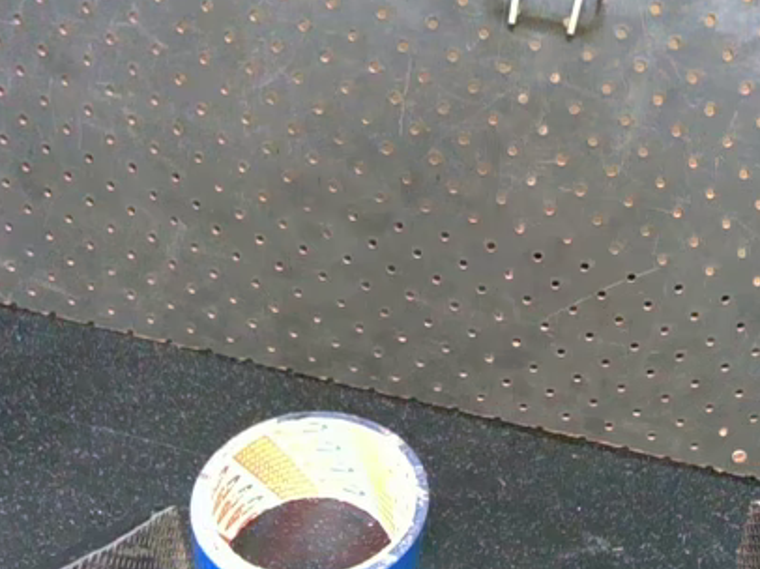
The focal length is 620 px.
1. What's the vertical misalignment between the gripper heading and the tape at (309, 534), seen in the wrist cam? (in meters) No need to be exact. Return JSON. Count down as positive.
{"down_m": 0.14}
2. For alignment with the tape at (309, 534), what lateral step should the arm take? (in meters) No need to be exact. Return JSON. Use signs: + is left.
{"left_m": 0.07}
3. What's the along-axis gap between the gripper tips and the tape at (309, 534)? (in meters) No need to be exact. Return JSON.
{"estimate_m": 0.12}
